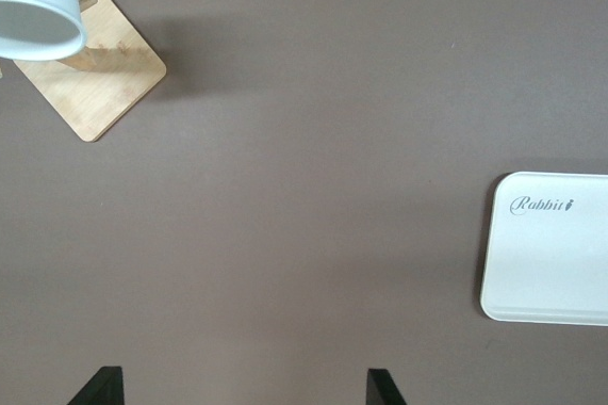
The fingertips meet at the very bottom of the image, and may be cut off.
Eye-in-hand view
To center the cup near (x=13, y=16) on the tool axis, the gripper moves 19.8 centimeters to the left and 22.3 centimeters up.
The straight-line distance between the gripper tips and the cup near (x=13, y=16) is 35.1 centimeters.
